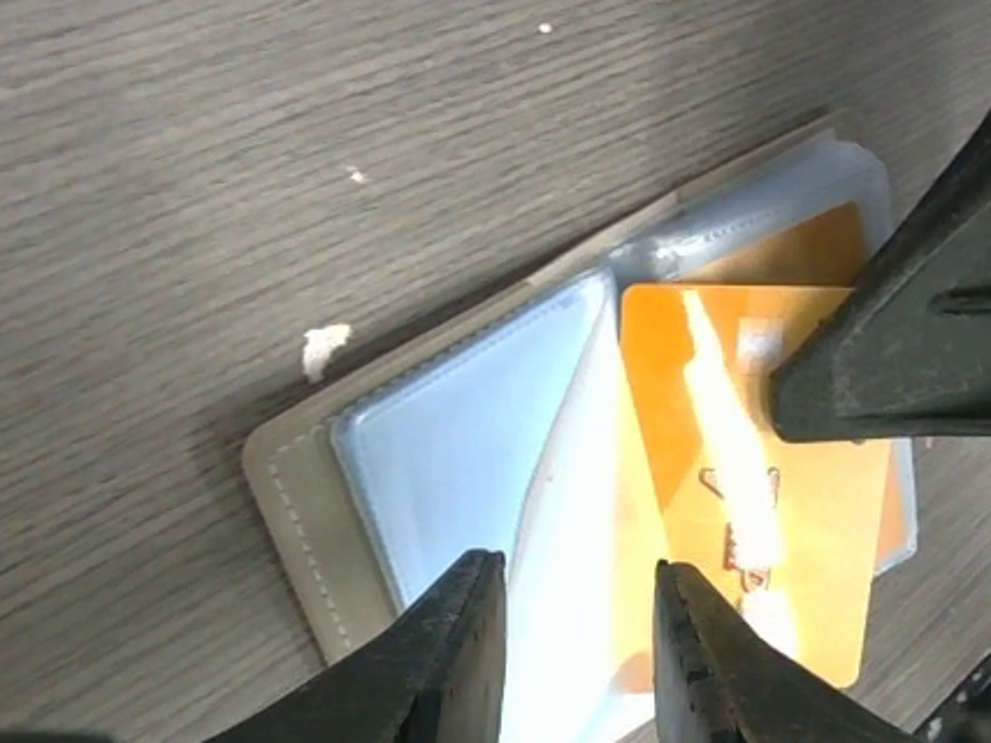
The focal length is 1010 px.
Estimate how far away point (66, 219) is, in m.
0.13
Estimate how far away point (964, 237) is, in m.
0.17
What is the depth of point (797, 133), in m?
0.22
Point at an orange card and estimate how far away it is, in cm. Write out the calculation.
Pixel: (774, 505)
Opposite edges: (659, 504), (890, 450)
Span in pixels = √((890 - 659)² + (504 - 450)²) = 237 px
Actual span ≈ 4.8 cm
Distance = focal length × actual span / span in pixels = 1010 × 4.8 / 237 = 20.5 cm
